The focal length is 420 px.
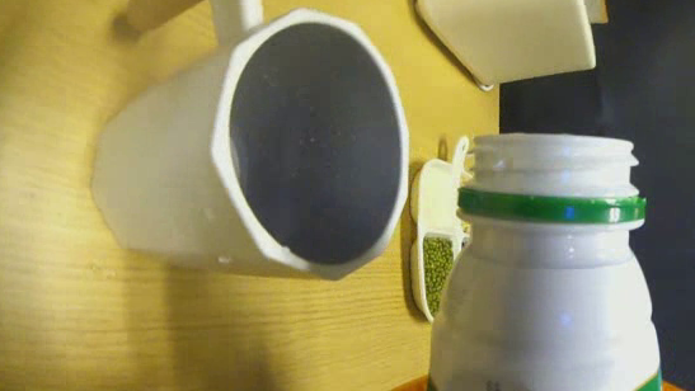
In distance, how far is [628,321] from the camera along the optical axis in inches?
2.51

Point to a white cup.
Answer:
(261, 142)

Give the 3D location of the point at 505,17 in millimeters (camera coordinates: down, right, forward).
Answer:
(-181, 121, 316)

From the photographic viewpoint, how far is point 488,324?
7.4 centimetres

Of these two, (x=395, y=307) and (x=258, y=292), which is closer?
(x=258, y=292)

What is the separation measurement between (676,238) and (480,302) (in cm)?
59.6

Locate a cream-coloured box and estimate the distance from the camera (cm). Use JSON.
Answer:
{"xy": [507, 1], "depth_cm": 29.7}

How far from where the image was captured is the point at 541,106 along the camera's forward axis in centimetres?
61.1

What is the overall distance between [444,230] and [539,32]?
0.231m

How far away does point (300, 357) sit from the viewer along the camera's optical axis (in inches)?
6.87

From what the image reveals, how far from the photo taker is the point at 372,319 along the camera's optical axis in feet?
0.729

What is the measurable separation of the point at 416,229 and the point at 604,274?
0.689 feet

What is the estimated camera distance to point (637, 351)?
0.063 meters

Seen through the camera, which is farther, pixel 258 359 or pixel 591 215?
pixel 258 359

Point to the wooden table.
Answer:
(51, 338)

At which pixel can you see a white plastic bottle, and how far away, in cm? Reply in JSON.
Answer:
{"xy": [541, 375], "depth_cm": 6.4}

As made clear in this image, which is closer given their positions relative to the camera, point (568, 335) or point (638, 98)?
point (568, 335)

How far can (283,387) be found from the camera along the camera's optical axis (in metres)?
0.162

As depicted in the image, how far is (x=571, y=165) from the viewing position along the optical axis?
70 millimetres

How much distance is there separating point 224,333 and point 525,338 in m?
0.117

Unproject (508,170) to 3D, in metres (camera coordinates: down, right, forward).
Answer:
(-0.006, 0.031, 0.076)
